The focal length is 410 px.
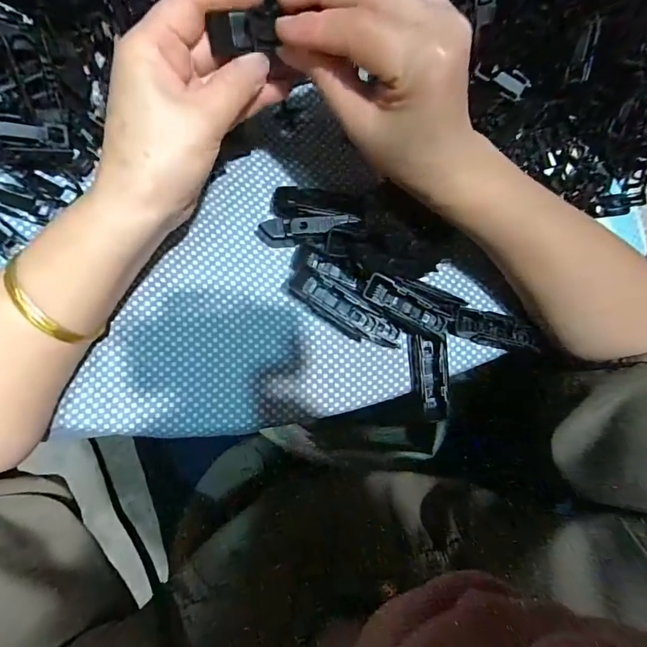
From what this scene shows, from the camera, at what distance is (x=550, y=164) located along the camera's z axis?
0.319 meters

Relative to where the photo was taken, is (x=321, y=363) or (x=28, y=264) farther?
(x=321, y=363)

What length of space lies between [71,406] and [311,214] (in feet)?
0.665

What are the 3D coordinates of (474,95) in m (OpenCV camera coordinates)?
(0.112, -0.168, 0.311)

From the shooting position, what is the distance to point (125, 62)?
19.0 centimetres

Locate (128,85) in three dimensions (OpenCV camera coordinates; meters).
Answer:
(-0.087, -0.106, 0.190)

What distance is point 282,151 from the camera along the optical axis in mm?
309

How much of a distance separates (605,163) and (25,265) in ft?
1.296

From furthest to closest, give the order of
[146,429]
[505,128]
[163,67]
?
1. [505,128]
2. [146,429]
3. [163,67]

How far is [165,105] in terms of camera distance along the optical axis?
19.2cm

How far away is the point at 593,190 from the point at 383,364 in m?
0.212

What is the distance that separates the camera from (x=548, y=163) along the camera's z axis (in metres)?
0.319

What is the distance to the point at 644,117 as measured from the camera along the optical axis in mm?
318

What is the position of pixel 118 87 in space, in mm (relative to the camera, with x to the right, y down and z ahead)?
(-92, -106, 192)

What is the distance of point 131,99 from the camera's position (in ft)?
0.621

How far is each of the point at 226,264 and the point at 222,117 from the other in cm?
10.6

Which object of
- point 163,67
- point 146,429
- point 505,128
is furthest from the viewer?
point 505,128

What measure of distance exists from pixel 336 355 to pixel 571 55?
0.270 metres

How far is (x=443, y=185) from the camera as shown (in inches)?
9.28

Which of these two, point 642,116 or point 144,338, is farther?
point 642,116

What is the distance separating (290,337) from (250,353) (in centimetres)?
3.0

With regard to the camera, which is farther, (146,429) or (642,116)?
(642,116)

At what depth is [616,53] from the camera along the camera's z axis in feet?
0.974
